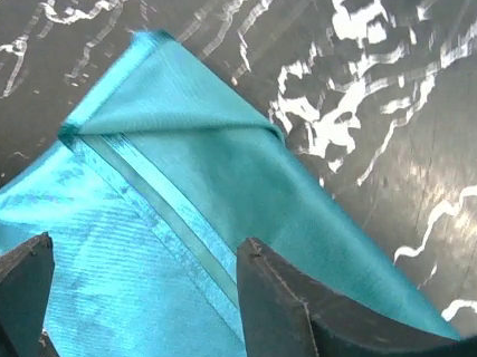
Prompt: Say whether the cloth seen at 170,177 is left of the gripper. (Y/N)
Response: N.

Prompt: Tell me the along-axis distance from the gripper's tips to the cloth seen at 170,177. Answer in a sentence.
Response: The forward offset of the cloth seen at 170,177 from the gripper's fingertips along the approach axis is 8.2 cm.

